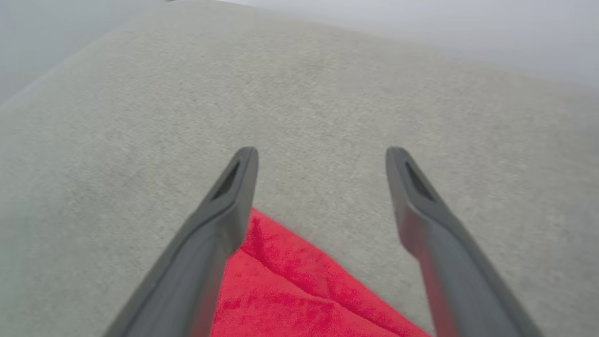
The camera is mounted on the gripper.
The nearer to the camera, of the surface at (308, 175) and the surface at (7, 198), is the surface at (308, 175).
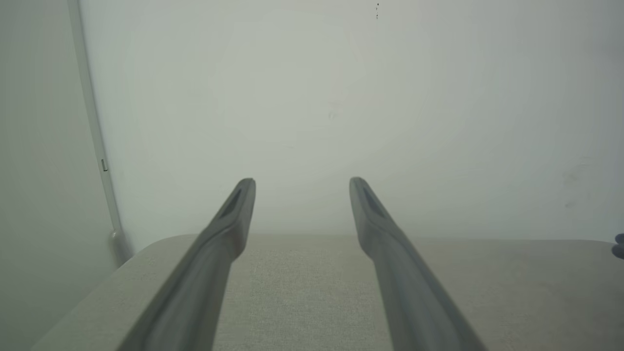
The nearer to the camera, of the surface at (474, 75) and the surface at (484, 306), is the surface at (484, 306).
